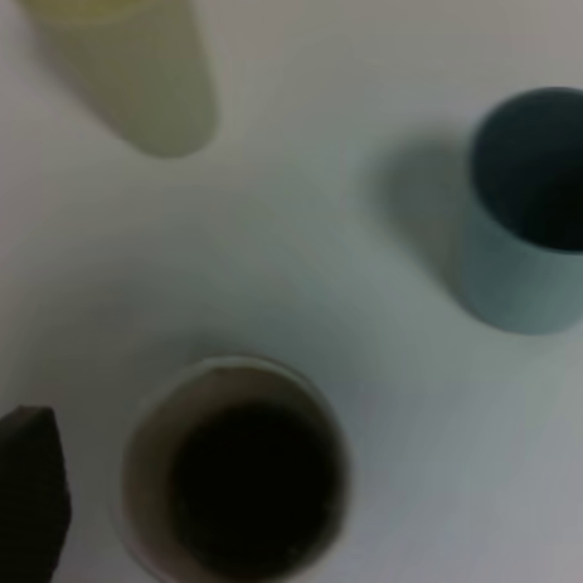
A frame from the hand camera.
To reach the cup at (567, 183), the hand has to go right.
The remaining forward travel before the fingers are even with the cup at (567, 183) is 0.206 meters.
